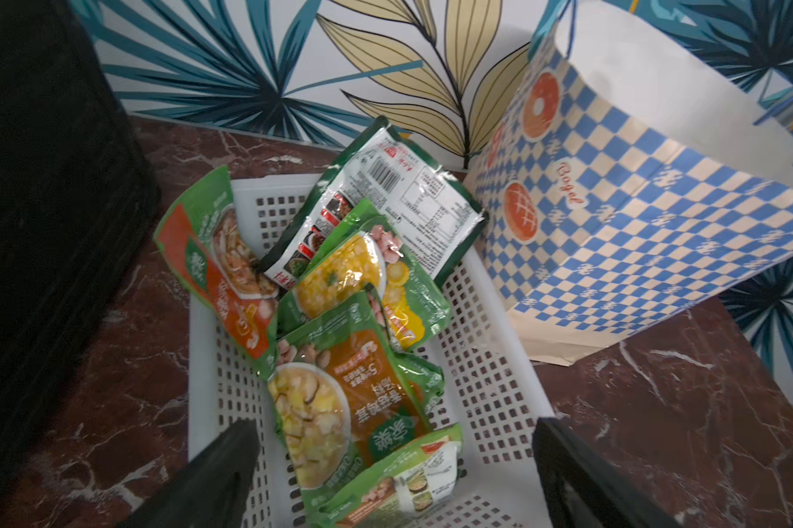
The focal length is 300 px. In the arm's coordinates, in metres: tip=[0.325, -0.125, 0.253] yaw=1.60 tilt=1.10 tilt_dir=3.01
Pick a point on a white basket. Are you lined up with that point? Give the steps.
White basket: at (493, 398)
Where the gripper would land, going straight down: (325, 463)
Offset right in the image ~ 0.156 m
Offset up in the image ~ 0.050 m
Image right, in the arm's axes = (cos(yaw), sin(yaw)) = (cos(1.60), sin(1.60)) = (-0.029, 1.000)
Image up, in the arm's axes = (-sin(yaw), cos(yaw)) = (-1.000, -0.029)
Move = offset right * image right + offset up * image up = 0.156 * (-0.029, 1.000) + 0.050 * (-1.000, -0.029) = (-0.055, 0.155) m
Goal = tip + move = (0.325, -0.125) + (-0.055, 0.155) = (0.270, 0.030) m
Distance to move = sqrt((-0.055)**2 + 0.155**2) = 0.164 m
Lined up (within 0.02 m)? 0.164 >= 0.02, so no
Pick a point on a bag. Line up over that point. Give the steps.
Bag: at (634, 207)
Where the gripper would land, going straight down: (325, 463)
Offset right in the image ~ 0.168 m
Offset up in the image ~ 0.130 m
Image right, in the arm's axes = (cos(yaw), sin(yaw)) = (cos(1.60), sin(1.60)) = (-0.029, 1.000)
Image up, in the arm's axes = (-sin(yaw), cos(yaw)) = (-1.000, -0.029)
Move = offset right * image right + offset up * image up = 0.168 * (-0.029, 1.000) + 0.130 * (-1.000, -0.029) = (-0.135, 0.164) m
Goal = tip + move = (0.325, -0.125) + (-0.135, 0.164) = (0.190, 0.039) m
Distance to move = sqrt((-0.135)**2 + 0.164**2) = 0.212 m
Already lined up (within 0.02 m)? 0.212 >= 0.02, so no
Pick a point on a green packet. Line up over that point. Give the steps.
Green packet: at (384, 169)
Where the gripper would land, going straight down: (325, 463)
Offset right in the image ~ 0.018 m
Offset up in the image ~ 0.232 m
Image right, in the arm's axes = (cos(yaw), sin(yaw)) = (cos(1.60), sin(1.60)) = (-0.029, 1.000)
Image up, in the arm's axes = (-sin(yaw), cos(yaw)) = (-1.000, -0.029)
Move = offset right * image right + offset up * image up = 0.018 * (-0.029, 1.000) + 0.232 * (-1.000, -0.029) = (-0.233, 0.011) m
Goal = tip + move = (0.325, -0.125) + (-0.233, 0.011) = (0.092, -0.114) m
Distance to move = sqrt((-0.233)**2 + 0.011**2) = 0.233 m
Already lined up (within 0.02 m)? 0.233 >= 0.02, so no
